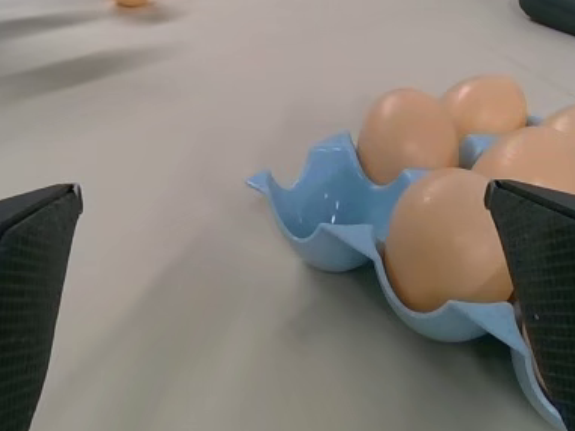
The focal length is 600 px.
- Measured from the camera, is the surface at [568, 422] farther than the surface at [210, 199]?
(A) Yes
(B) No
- (B)
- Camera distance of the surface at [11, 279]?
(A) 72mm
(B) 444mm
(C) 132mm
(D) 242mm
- (A)
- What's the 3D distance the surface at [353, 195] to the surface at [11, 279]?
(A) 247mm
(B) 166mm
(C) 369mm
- (B)
